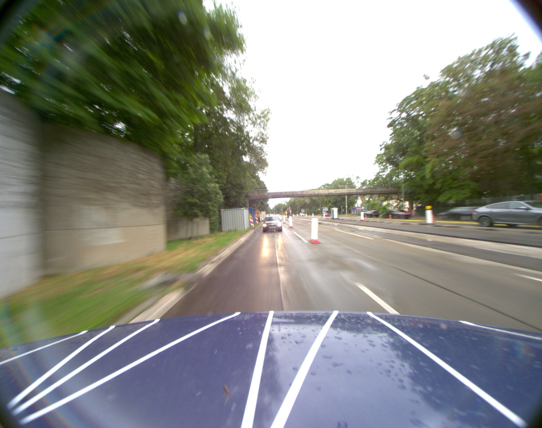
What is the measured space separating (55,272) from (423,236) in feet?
55.2

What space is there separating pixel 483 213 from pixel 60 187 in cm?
2202

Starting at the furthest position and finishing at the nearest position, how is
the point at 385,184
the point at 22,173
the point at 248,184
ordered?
the point at 385,184, the point at 248,184, the point at 22,173

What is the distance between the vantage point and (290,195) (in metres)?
35.9

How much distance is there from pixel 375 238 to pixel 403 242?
2308 mm

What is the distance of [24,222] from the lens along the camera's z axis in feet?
14.8

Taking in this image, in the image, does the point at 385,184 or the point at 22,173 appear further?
the point at 385,184

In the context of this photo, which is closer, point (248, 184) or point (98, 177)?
point (98, 177)

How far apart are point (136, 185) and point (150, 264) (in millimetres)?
2937

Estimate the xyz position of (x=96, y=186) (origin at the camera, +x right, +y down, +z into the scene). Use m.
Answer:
(-5.46, -0.93, 5.92)

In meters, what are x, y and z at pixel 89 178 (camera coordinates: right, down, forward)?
(-5.57, -1.15, 5.81)

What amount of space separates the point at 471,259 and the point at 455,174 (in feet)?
92.7

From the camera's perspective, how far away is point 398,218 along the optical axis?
87.6 ft

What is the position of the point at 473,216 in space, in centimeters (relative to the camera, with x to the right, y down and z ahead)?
(1437, 4, 1360)

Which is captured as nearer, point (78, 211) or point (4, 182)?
point (4, 182)

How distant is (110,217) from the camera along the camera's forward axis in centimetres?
621

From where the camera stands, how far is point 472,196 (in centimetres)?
2646

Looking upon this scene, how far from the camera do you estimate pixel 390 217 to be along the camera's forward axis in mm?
26814

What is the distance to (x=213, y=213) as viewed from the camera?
581 inches

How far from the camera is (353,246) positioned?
389 inches

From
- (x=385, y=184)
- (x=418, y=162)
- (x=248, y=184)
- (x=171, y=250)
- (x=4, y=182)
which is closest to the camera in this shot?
(x=4, y=182)

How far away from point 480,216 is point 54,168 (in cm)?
2193

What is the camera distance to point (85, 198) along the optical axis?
5753 mm
